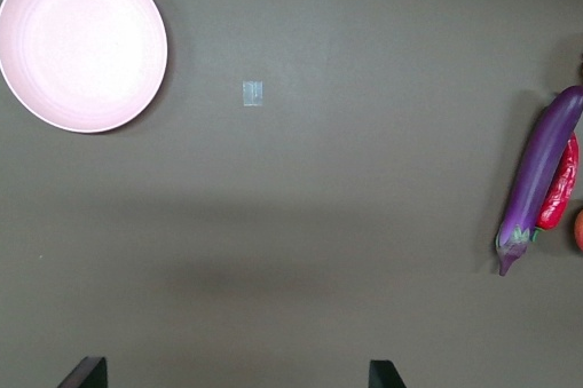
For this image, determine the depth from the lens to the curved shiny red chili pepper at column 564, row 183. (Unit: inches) 22.2 in
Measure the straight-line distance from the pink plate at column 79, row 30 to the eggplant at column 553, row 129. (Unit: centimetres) 58.7 cm
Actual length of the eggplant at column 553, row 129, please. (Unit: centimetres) 24.1 cm
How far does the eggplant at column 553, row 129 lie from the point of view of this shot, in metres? 0.536 m
